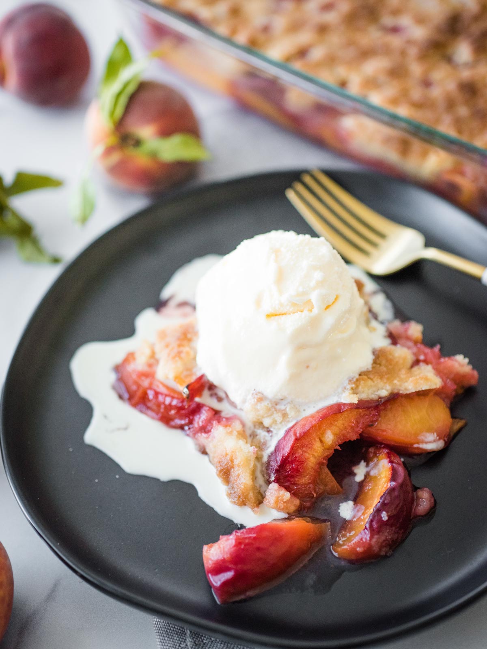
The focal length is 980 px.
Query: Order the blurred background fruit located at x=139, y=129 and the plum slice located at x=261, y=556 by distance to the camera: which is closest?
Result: plum slice
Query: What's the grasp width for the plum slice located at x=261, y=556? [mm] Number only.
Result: 21
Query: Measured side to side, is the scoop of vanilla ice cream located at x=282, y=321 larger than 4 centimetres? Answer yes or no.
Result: yes
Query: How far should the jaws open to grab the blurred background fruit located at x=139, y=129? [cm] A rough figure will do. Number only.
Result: 6
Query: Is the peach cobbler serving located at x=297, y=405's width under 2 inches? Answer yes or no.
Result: no
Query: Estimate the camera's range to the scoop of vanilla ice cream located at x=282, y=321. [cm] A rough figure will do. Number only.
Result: 35
